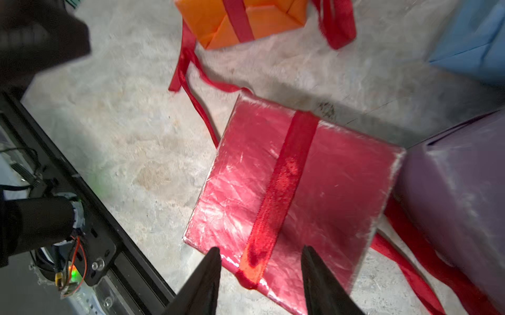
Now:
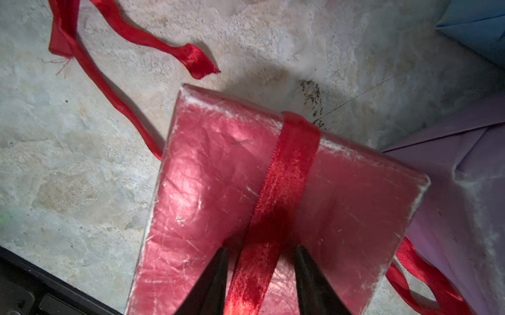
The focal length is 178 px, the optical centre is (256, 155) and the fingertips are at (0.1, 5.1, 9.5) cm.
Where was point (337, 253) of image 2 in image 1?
[335, 204]
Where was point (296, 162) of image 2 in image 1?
[303, 134]
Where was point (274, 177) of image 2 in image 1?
[288, 143]
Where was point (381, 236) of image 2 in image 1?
[369, 192]
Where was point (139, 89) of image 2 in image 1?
[211, 110]
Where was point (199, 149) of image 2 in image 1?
[246, 125]
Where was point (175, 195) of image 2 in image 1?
[227, 154]
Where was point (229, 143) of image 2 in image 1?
[263, 121]
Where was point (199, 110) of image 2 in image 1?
[248, 102]
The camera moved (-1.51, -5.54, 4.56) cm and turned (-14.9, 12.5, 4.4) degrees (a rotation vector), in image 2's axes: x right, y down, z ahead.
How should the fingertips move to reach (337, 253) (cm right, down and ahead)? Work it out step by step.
Same point in image 1: (335, 204)
Lens distortion: small
Corrected for the turn = (335, 204) rotated by (14.9, -12.5, -4.4) degrees = (292, 151)
Shift in y = 151 − 253 = -102 px
Pixels from centre = 151 − 155 = -4 px
Depth = (focal length × move down − pixels from centre × move ahead) / shift = (178 × (-5.54) − (-4) × 4.56) / (-102) = (-986.12 − (-18.24)) / (-102) = -967.88 / (-102) = 9.5 cm
Right of the camera ≈ 4.3 cm
Down from the camera ≈ 4.9 cm
From the fingertips = (right, down, depth) − fingertips = (4.3, 4.9, 9.5) − (0.1, 5.1, 9.5) = (4.2, -0.2, 0.0) cm
Would closing now pinch that exact spot? maybe
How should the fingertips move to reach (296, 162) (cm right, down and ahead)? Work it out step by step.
Same point in image 1: (303, 134)
Lens distortion: small
Corrected for the turn = (303, 134) rotated by (14.9, -12.5, -4.4) degrees = (261, 84)
Shift in y = 84 − 162 = -78 px
Pixels from centre = 84 − 155 = -71 px
Depth = (focal length × move down − pixels from centre × move ahead) / shift = (178 × (-5.54) − (-71) × 4.56) / (-78) = (-986.12 − (-323.76)) / (-78) = -662.36 / (-78) = 8.5 cm
Right of the camera = (x − centre x) × depth / focal length = (296 − 256) × 8.5 / 178 = 1.9 cm
Down from the camera = (y − centre y) × depth / focal length = (162 − 155) × 8.5 / 178 = 0.3 cm
From the fingertips = (right, down, depth) − fingertips = (1.9, 0.3, 8.5) − (0.1, 5.1, 9.5) = (1.8, -4.8, -1.0) cm
Would closing now pinch that exact spot? no
